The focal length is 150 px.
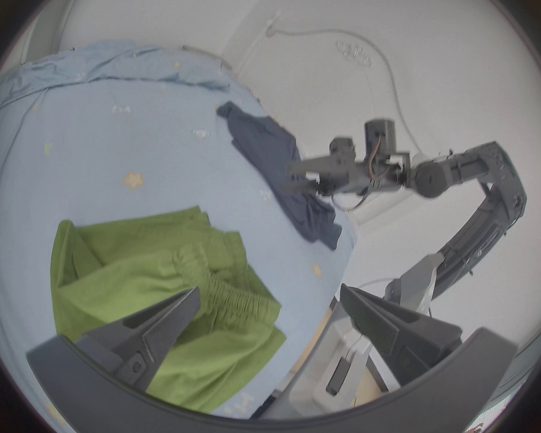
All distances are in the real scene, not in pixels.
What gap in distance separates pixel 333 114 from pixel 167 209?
0.777 m

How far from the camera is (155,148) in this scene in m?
0.258

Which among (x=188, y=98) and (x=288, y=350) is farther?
(x=188, y=98)

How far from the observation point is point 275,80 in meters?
0.731

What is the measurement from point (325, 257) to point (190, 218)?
366 millimetres

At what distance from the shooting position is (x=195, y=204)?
266 mm

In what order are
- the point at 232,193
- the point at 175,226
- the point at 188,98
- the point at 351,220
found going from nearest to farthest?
the point at 175,226
the point at 232,193
the point at 188,98
the point at 351,220

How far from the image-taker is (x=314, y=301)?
0.318 metres

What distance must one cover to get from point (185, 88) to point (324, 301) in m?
0.842

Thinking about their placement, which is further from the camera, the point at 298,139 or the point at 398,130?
the point at 298,139

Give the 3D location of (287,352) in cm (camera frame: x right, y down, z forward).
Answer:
(3.1, 24.6, 21.9)

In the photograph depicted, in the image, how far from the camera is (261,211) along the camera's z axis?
0.362 metres

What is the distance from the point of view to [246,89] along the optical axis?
774 millimetres

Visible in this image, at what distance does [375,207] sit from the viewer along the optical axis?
618 millimetres

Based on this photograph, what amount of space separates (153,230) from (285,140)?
0.669 m

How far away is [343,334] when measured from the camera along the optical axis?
27.6 centimetres

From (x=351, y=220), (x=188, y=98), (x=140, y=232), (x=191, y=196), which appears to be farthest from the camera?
(x=351, y=220)

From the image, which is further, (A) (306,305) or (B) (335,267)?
(B) (335,267)

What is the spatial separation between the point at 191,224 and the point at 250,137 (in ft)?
1.267

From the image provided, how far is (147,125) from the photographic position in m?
0.265

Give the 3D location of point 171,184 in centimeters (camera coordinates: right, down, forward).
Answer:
(-18.4, -5.8, 25.0)

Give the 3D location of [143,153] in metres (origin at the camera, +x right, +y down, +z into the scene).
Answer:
(-0.254, -0.124, 0.235)

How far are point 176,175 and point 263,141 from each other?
1.206 ft
